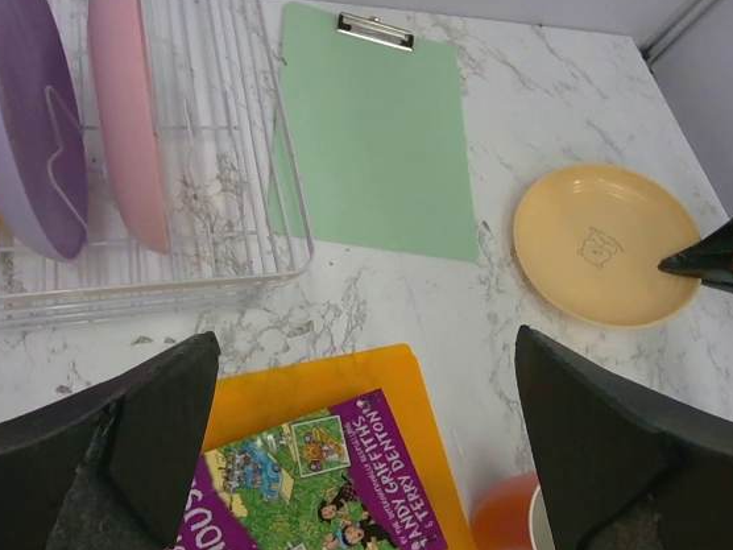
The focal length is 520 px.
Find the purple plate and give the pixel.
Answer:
[13,106]

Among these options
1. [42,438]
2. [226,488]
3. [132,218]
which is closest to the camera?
[42,438]

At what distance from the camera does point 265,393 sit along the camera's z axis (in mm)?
413

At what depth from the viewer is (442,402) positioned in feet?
1.503

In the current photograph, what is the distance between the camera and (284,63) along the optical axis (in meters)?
0.559

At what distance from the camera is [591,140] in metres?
0.677

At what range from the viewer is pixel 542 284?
1.757 feet

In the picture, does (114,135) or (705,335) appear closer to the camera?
(114,135)

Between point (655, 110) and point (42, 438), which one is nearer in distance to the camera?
point (42, 438)

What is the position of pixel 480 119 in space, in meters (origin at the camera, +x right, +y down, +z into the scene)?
(0.138, -0.188, 0.624)

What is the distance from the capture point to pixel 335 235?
49.3 centimetres

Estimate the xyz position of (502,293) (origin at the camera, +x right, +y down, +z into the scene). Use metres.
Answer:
(0.140, 0.019, 0.529)

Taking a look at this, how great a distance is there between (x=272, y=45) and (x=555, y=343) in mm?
536

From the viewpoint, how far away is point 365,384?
0.442 meters

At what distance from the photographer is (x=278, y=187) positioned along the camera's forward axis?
1.612ft

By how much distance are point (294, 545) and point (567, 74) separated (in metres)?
0.682

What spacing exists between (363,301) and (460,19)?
44.8cm

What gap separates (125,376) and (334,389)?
0.331 metres
